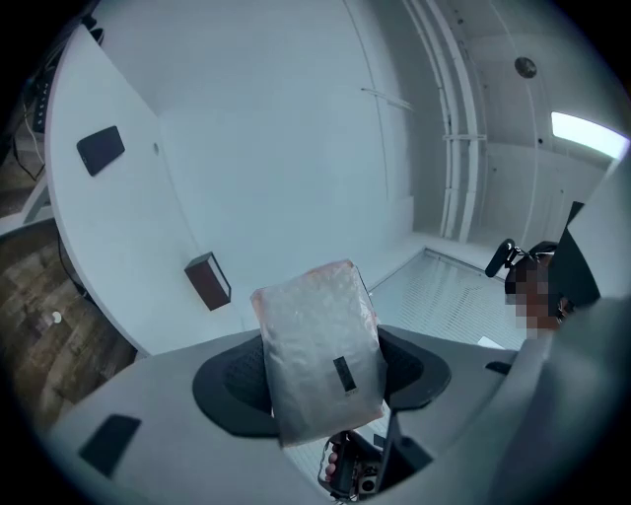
[request] Farther one, pixel (206, 159) or pixel (446, 308)?
[reply] Pixel (446, 308)
[request] Which sits in front relative to the camera, pixel (357, 332) or pixel (239, 254)?
[reply] Pixel (357, 332)
[request] Check: pixel (379, 181) nearer than 2000 millimetres to camera? Answer yes or no.
[reply] Yes
[request] How far back from the lens is pixel (297, 295) in millimeters?
[reply] 101 millimetres
[request] How far away from the viewer does pixel (343, 364) sit in millimeters?
[reply] 80 millimetres
[request] Can you measure pixel (357, 332) to pixel (343, 364) in millimeters?
[reply] 22 millimetres
